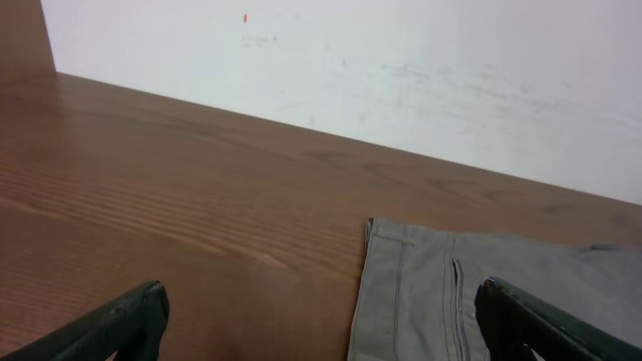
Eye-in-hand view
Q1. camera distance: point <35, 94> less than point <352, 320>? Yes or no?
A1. no

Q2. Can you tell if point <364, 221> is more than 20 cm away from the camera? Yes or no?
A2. yes

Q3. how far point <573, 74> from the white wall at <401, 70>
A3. 27.2 cm

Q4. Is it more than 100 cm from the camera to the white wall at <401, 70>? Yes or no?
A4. no

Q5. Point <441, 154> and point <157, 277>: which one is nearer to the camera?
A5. point <157, 277>

